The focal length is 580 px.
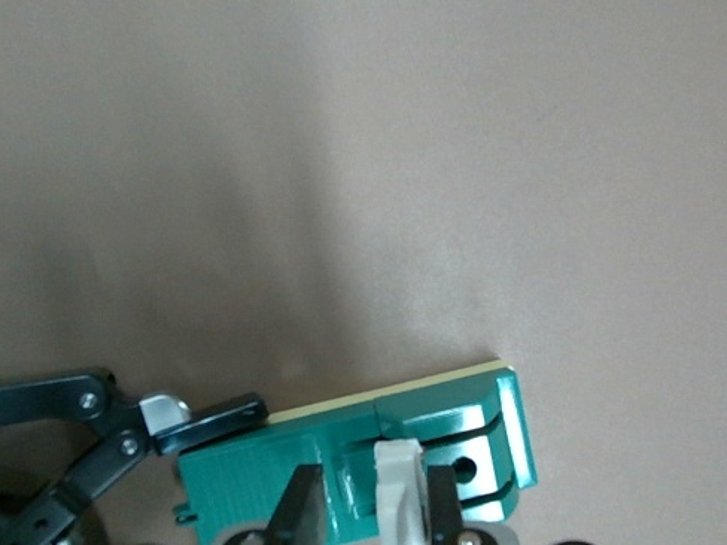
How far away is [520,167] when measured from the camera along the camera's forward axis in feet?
0.734

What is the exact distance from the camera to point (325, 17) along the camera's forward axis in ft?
0.724

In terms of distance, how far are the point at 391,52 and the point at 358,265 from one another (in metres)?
0.082

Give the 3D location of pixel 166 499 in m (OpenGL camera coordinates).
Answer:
(-0.073, -0.085, -0.216)

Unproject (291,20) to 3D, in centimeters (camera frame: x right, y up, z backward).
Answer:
(-2.6, 9.3, -22.0)

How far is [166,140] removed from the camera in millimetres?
218

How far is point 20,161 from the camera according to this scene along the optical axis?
216mm

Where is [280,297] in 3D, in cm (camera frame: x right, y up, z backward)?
(-3.1, -0.9, -22.0)

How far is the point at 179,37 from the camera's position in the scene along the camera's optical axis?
21.8 cm

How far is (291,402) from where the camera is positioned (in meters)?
0.220

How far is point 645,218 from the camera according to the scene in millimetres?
226

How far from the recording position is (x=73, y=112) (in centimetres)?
21.7

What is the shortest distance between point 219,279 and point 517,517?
0.493 feet

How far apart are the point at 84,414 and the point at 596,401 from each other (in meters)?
0.185

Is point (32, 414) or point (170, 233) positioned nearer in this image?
point (32, 414)

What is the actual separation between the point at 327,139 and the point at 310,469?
122 millimetres

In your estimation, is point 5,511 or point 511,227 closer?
point 5,511

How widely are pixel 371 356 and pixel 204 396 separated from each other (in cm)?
6.4

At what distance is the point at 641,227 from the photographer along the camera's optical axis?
0.740ft

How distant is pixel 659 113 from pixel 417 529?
0.612 feet
